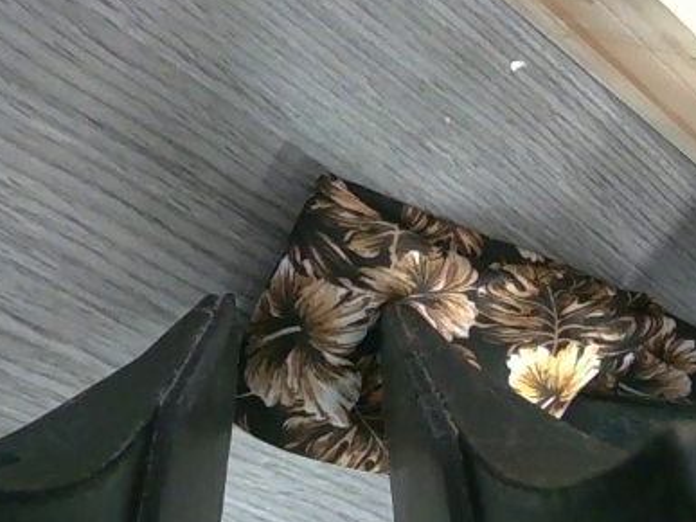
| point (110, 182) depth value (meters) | 0.141 |
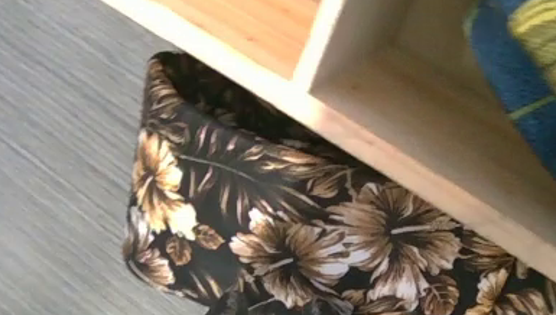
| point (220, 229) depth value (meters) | 0.141 |
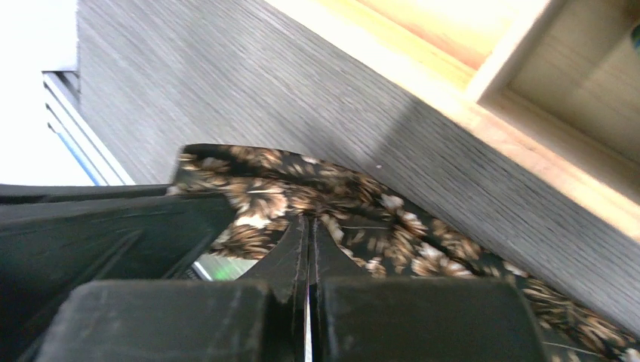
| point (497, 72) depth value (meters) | 0.067 |
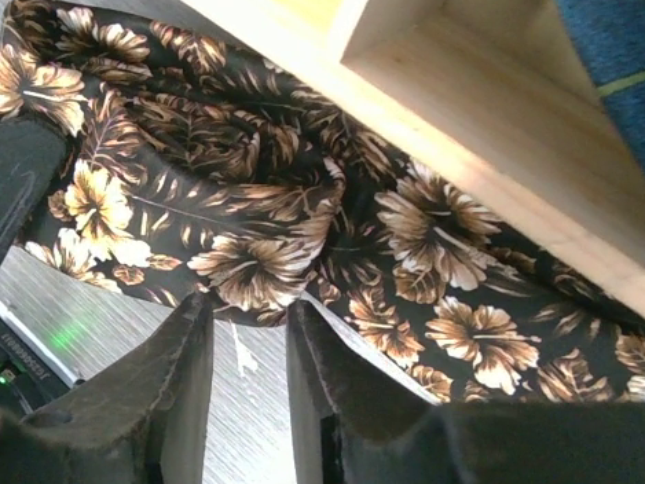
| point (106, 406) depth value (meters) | 0.074 |
